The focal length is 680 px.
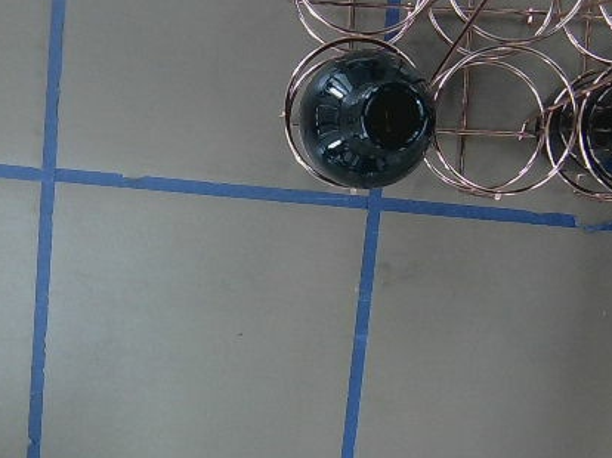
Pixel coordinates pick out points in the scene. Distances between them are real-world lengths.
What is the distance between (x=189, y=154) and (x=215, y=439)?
0.221 metres

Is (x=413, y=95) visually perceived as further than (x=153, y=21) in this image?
No

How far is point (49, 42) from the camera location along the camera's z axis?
0.507m

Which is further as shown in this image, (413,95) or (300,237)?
(300,237)

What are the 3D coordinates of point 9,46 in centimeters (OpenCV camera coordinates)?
(-21.6, -13.3, 50.8)

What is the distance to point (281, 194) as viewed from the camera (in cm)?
51.4

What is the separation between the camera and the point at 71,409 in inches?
20.81

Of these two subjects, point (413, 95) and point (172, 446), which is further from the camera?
point (172, 446)

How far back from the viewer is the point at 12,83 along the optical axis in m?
0.510

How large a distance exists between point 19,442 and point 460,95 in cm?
42.9

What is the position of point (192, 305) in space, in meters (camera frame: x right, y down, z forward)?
(-0.086, 0.058, 0.521)

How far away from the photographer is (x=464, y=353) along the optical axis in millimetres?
522

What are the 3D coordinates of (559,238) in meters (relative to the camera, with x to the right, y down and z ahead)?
(0.193, 0.007, 0.515)

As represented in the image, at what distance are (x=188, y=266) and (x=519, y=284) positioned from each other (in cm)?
25.3

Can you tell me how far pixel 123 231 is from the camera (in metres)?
0.517

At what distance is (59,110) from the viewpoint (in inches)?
20.11

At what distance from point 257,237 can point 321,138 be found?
185 mm

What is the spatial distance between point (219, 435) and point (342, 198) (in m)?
0.207

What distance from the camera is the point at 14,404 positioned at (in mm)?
528

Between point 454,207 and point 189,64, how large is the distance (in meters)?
0.223

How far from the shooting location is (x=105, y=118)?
0.511 meters
